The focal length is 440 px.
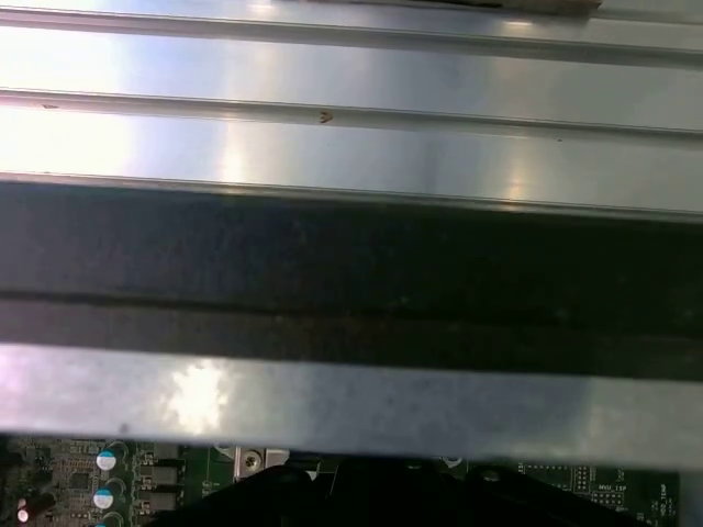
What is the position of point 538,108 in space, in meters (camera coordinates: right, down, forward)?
(0.093, -0.078, 0.212)

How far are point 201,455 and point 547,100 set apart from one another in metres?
0.227

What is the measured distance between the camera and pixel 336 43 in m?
0.212

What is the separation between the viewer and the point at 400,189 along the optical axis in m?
0.213

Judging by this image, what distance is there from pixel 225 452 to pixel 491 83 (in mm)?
208

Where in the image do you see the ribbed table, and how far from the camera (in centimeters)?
(331,144), 21.3 centimeters

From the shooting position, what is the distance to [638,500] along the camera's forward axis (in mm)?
179

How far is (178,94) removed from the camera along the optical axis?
20.9 cm

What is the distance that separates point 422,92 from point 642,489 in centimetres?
20.0

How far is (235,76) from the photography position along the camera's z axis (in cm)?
21.0

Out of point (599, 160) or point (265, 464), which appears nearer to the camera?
point (265, 464)

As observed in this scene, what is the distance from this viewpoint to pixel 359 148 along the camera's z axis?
8.40 inches

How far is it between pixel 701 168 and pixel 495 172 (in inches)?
4.01

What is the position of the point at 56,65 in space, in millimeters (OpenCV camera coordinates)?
(-141, -98, 208)

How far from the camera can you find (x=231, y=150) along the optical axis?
0.212 metres

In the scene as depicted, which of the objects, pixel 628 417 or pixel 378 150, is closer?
pixel 628 417

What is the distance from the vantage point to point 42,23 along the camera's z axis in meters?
0.208
